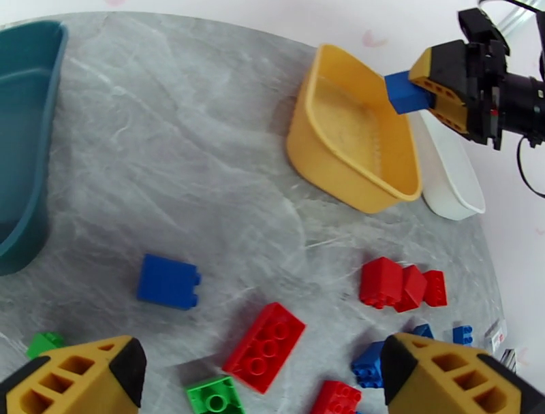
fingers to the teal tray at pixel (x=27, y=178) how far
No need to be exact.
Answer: 222 millimeters
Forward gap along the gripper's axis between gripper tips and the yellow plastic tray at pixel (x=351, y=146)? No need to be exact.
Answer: 303 millimeters
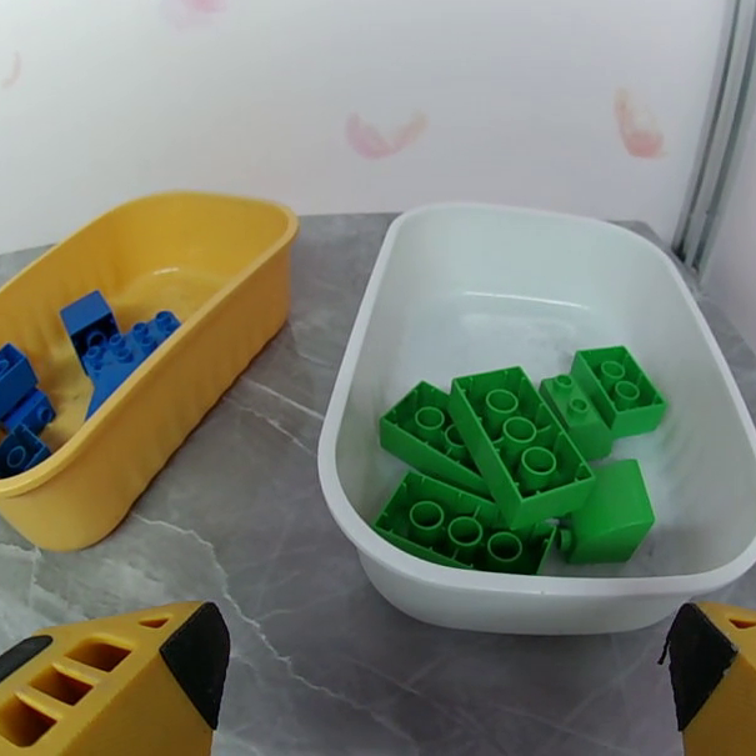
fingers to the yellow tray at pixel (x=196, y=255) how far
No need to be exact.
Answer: 326 millimeters
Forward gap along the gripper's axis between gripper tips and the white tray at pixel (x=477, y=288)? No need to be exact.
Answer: 269 millimeters
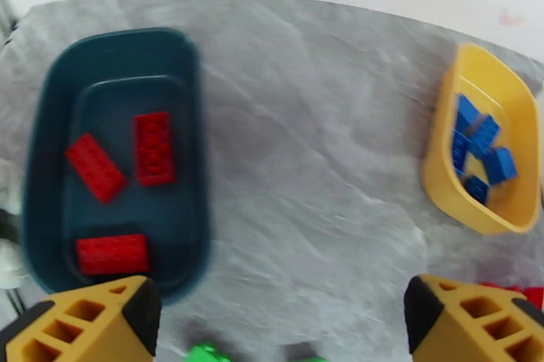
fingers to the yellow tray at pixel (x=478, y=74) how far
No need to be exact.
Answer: 438 millimeters
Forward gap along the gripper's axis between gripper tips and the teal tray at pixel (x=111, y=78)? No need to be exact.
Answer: 245 millimeters
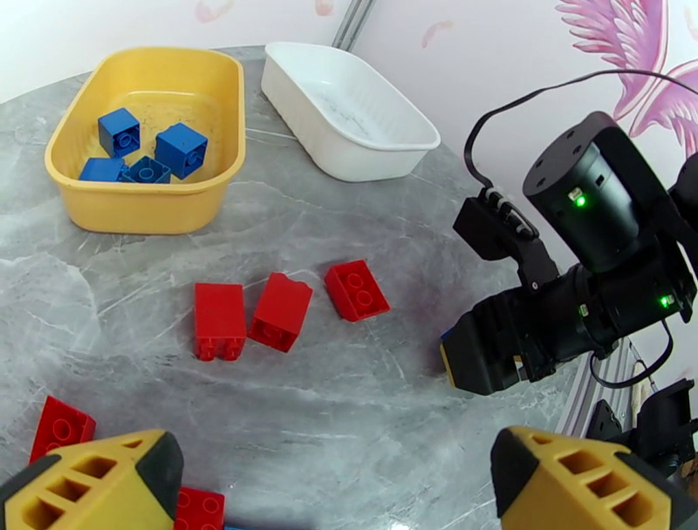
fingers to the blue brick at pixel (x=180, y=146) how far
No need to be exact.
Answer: 282 millimeters
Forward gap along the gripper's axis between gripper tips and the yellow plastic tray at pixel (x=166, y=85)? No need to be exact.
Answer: 360 millimeters
